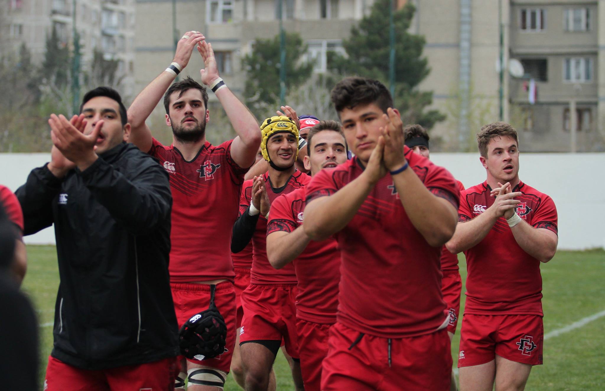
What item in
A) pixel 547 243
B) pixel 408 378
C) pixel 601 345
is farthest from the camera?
pixel 601 345

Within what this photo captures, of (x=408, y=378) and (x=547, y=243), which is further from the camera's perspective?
(x=547, y=243)

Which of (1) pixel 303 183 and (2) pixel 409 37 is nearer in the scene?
(1) pixel 303 183

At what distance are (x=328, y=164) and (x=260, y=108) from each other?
197 feet

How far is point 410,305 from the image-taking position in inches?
282

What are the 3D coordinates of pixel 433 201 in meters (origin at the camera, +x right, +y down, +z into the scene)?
(0.61, 0.03, 6.68)

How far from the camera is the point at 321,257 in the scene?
10.5 m

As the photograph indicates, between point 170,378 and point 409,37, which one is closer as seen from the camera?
point 170,378

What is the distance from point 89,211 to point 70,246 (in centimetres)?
23

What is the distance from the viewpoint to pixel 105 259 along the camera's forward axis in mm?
7332

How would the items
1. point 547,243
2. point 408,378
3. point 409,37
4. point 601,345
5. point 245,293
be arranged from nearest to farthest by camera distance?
point 408,378 → point 547,243 → point 245,293 → point 601,345 → point 409,37

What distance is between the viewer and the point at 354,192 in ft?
21.7

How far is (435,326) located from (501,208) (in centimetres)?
262

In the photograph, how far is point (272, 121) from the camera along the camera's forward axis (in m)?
12.4

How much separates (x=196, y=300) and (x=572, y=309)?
15.4 m

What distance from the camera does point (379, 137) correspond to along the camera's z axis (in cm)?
648

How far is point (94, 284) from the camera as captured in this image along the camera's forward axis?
7.34 meters

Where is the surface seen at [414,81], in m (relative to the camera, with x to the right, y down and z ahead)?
(6.00, -6.11, 76.69)

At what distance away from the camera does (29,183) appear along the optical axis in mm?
7594

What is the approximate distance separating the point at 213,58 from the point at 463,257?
30.1 meters

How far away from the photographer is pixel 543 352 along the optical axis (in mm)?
18969

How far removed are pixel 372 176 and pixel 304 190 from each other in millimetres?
3871

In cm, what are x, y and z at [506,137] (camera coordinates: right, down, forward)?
(154, -43, 1082)
